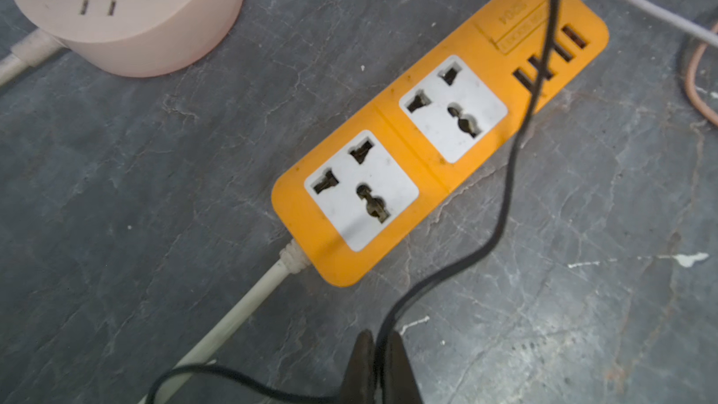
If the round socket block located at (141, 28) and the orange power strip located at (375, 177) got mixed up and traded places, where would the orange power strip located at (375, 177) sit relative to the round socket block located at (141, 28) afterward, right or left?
left
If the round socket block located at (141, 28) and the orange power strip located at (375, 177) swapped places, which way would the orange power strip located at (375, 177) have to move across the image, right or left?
left
